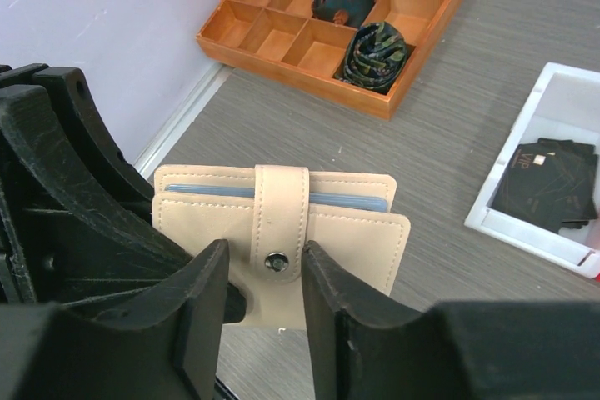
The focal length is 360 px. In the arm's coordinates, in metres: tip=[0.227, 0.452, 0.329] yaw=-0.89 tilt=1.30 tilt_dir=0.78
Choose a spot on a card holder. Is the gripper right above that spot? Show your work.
Card holder: at (355, 237)
Where the gripper would land: (262, 248)
Error right in the picture ≈ 0.037 m
Error up in the picture ≈ 0.002 m
Picture right, in the arm's axes = (cos(yaw), sin(yaw)) = (cos(-0.89), sin(-0.89)) = (0.629, -0.777)
Picture up, in the arm's axes = (-sin(yaw), cos(yaw)) = (0.777, 0.629)
Move = error right * picture right + error up * picture up = 0.037 * (0.629, -0.777) + 0.002 * (0.777, 0.629) = (0.025, -0.027) m
Target = tip + move = (0.227, 0.452) + (0.025, -0.027) = (0.252, 0.425) m
Length of the move = sqrt(0.025^2 + (-0.027)^2) = 0.037 m
Lined up (within 0.02 m)? 0.037 >= 0.02, so no
